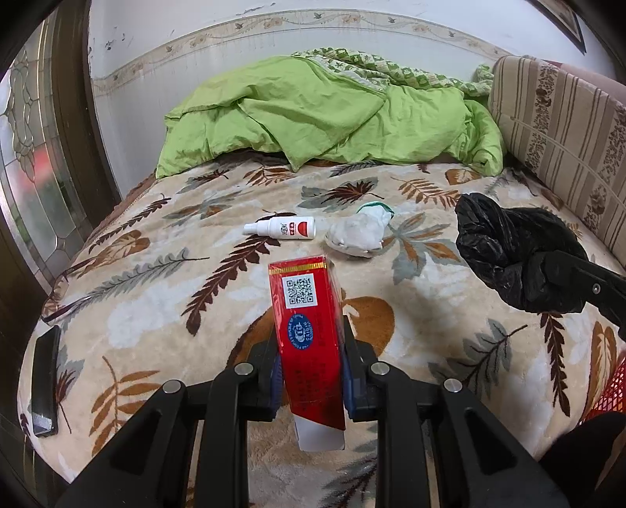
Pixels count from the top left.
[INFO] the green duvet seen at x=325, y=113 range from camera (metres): 0.514
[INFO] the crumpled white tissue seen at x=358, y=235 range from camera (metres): 0.258
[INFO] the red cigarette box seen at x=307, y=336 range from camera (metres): 0.089
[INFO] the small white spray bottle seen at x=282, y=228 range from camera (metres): 0.311
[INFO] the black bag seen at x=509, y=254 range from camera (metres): 0.113
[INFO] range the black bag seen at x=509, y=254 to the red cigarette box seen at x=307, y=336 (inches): 5.2
